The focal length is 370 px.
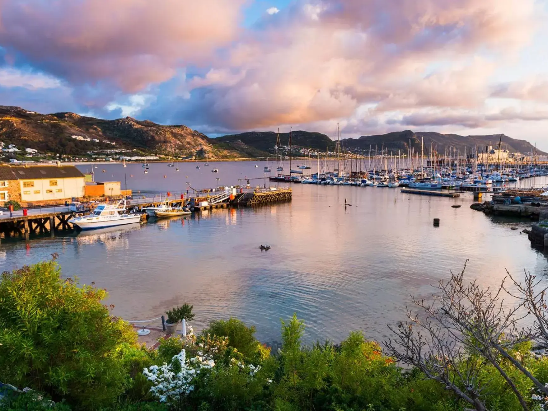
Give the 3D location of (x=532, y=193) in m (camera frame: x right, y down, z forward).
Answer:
(51.81, -2.40, 75.23)

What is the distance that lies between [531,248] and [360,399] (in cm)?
3946

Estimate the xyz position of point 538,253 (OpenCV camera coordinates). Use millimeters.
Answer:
(26454, 4780, 37649)

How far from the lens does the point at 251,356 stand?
543 inches

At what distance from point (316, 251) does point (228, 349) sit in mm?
26200

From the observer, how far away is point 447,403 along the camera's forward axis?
8.05 metres

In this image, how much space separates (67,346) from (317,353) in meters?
5.82

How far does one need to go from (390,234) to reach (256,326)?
30471mm

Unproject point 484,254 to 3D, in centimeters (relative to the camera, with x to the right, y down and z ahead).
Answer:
(2089, 484, 3737)

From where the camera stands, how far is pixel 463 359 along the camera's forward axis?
465 inches

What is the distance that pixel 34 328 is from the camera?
7.50 meters

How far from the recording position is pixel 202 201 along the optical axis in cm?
6919

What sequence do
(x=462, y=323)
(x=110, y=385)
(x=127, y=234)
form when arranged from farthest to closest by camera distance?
(x=127, y=234), (x=110, y=385), (x=462, y=323)

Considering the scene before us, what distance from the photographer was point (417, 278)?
29.3 metres

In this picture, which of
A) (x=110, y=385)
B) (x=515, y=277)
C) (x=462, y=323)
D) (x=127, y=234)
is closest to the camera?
(x=462, y=323)

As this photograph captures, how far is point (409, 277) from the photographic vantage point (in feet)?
97.1

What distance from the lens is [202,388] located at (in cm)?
974

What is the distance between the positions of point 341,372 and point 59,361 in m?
6.64

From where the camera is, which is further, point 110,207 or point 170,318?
point 110,207

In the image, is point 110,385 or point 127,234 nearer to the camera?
point 110,385

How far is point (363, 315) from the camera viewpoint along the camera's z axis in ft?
73.9

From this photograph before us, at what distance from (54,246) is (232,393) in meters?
39.3

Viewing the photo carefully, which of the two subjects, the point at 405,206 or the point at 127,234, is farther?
the point at 405,206
